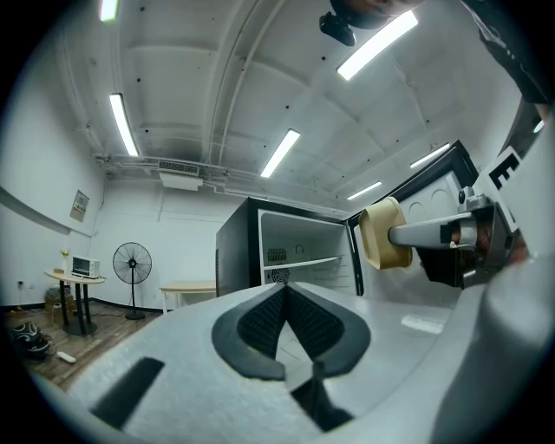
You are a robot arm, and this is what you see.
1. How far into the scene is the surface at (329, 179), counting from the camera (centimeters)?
432.7 cm
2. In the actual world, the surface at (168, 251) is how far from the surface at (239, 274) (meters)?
3.168 m
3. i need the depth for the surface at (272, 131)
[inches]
93.7 in
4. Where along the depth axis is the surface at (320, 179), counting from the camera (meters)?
4.296 m
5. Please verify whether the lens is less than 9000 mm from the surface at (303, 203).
Yep
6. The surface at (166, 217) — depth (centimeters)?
243.5 cm
